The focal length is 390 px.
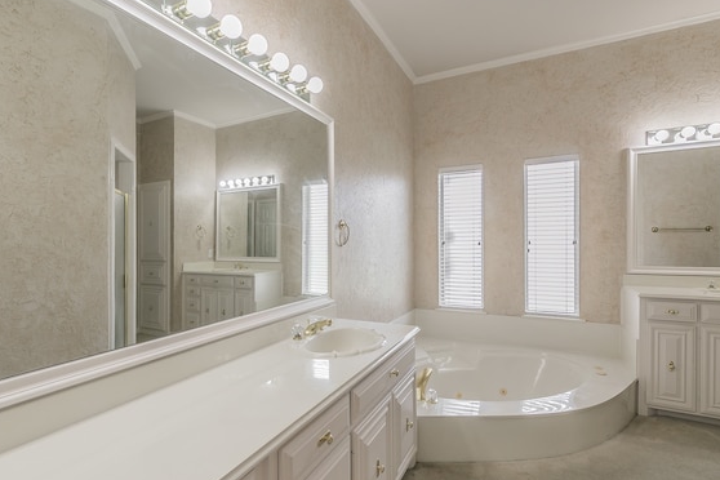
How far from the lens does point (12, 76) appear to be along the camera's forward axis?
2.75 feet

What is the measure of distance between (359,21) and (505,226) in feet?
7.05

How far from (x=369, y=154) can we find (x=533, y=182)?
1634 mm

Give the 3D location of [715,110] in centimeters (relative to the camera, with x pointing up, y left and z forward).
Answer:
(97, -266, 303)

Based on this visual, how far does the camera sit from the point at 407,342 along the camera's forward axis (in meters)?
1.90

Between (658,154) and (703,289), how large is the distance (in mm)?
1069

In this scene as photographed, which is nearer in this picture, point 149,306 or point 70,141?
point 70,141

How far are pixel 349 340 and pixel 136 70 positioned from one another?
56.6 inches

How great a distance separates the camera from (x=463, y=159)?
377cm

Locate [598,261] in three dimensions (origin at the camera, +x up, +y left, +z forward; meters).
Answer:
(-0.18, -1.99, 3.33)

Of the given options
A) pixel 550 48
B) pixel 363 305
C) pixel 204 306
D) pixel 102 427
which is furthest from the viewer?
pixel 550 48

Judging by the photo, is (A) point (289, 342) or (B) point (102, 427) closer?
(B) point (102, 427)

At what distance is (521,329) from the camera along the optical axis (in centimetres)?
355

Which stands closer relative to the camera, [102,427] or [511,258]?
[102,427]

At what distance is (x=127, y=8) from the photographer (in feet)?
3.65

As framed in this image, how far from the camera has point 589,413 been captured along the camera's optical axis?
7.90ft

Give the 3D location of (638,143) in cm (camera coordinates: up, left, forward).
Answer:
(77, -223, 323)

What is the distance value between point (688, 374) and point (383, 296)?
2.13 m

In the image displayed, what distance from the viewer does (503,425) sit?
2.27m

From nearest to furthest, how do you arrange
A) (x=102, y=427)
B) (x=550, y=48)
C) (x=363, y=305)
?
1. (x=102, y=427)
2. (x=363, y=305)
3. (x=550, y=48)

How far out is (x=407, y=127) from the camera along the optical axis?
3.77 m

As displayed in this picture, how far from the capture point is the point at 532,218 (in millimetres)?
3566

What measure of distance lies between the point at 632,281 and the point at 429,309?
5.55 feet
